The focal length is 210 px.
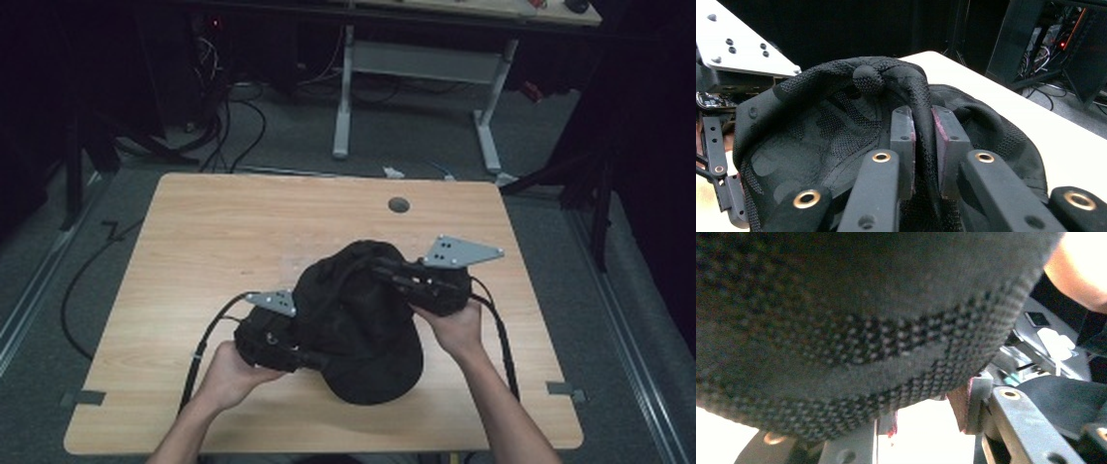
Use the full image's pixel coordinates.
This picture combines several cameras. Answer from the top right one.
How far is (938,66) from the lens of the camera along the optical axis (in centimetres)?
58.6

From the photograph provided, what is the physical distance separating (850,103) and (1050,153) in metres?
0.36

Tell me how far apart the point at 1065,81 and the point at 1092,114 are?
1.161ft

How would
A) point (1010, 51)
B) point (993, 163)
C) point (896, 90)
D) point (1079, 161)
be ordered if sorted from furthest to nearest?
point (1010, 51) → point (1079, 161) → point (896, 90) → point (993, 163)

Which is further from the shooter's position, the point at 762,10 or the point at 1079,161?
the point at 762,10

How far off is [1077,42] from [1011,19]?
64.9 centimetres

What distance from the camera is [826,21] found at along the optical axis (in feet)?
3.59

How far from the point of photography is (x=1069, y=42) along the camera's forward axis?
1.59 m

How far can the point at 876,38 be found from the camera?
1275mm

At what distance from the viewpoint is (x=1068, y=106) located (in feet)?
4.93

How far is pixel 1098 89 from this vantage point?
1280 millimetres

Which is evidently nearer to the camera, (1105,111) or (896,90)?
(896,90)

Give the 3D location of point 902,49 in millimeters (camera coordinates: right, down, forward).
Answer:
(3, -438, 1400)

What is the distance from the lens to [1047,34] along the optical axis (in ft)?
5.05

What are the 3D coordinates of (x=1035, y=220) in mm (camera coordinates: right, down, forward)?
(30, 23, 47)

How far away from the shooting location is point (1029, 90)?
5.440 feet

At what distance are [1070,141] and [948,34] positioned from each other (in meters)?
1.30

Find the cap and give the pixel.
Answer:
(817, 132)
